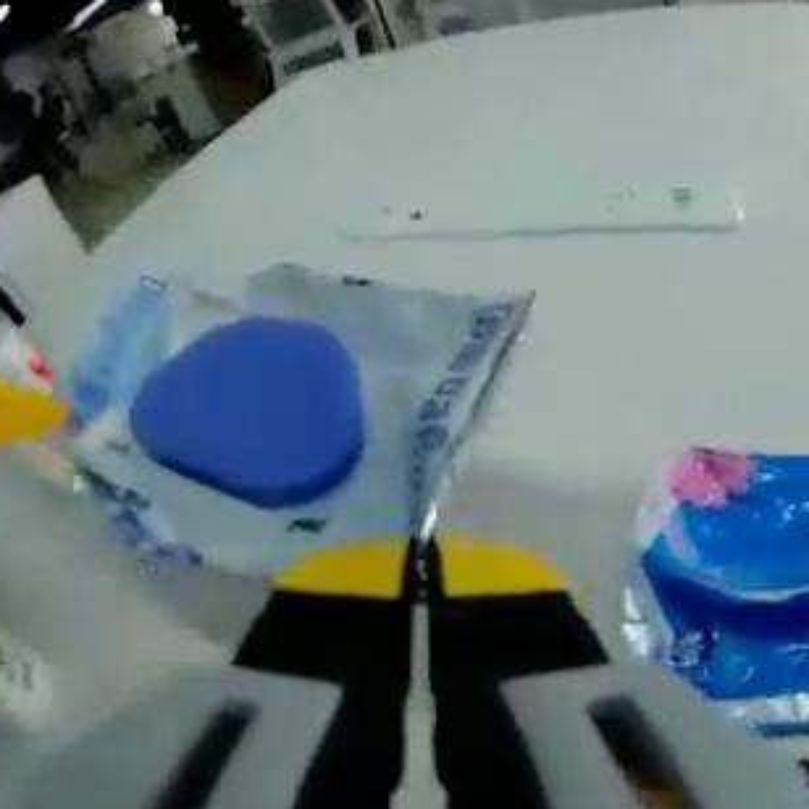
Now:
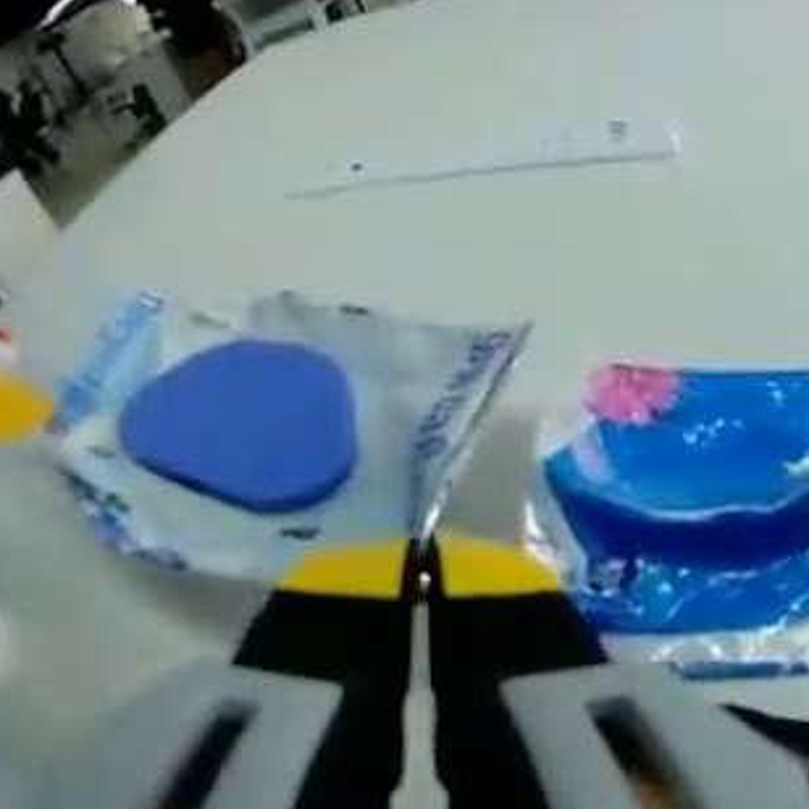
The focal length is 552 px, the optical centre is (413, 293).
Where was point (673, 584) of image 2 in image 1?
[747, 654]
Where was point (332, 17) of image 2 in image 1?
[362, 44]
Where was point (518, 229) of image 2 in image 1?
[588, 297]
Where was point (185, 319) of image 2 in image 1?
moved
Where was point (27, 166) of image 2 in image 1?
[47, 172]
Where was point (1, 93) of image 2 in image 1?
[23, 94]
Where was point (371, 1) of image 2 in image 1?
[400, 28]
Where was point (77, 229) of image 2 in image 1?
[104, 254]
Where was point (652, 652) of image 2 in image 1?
[723, 716]
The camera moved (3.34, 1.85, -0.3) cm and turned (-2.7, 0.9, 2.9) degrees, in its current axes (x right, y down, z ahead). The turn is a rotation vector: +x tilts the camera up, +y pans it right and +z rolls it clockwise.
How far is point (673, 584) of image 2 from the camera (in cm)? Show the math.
Same point in image 1: (747, 654)
Lens distortion: too large to triangulate
Depth ≈ 13.7 cm
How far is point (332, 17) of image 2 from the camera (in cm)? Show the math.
Same point in image 1: (362, 44)
Lens distortion: too large to triangulate
Depth ≈ 270.6 cm
